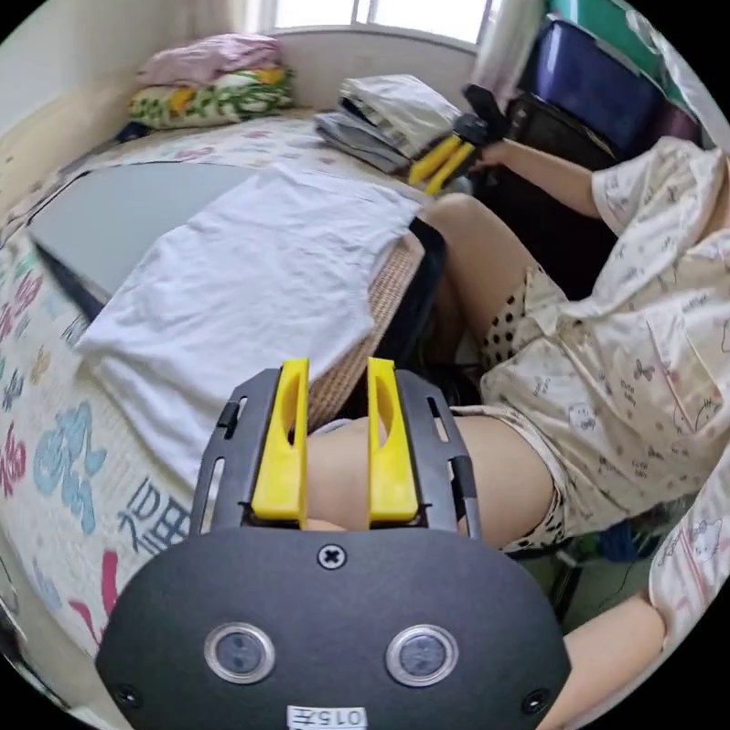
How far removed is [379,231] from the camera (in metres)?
0.492

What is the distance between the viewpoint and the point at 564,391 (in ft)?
1.166

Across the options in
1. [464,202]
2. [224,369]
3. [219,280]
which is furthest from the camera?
[464,202]

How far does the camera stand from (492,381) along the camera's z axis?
1.616 ft

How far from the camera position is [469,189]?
0.899 meters

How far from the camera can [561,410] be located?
13.44 inches

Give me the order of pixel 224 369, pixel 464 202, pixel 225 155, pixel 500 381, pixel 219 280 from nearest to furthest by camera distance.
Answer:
1. pixel 224 369
2. pixel 219 280
3. pixel 500 381
4. pixel 464 202
5. pixel 225 155

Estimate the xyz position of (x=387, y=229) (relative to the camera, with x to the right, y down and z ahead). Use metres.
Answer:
(0.053, -0.289, 0.504)

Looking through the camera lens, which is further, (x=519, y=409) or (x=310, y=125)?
(x=310, y=125)

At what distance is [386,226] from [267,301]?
317mm

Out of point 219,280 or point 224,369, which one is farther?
point 219,280

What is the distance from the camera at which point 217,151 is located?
689mm

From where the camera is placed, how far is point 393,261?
1.534ft

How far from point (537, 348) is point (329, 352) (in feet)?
1.280

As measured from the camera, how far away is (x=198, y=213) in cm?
44.3

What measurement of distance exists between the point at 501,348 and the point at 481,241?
255 millimetres

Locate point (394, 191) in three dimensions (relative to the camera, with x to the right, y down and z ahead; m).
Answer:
(0.093, -0.482, 0.620)

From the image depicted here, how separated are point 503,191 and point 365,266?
0.796 meters

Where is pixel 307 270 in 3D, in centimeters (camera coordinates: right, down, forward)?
(-9.5, -16.0, 40.8)

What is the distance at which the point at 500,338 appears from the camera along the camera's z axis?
557 millimetres

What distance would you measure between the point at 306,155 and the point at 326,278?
26.13 inches

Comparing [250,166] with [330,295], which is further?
[250,166]

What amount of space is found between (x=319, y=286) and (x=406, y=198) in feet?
1.444
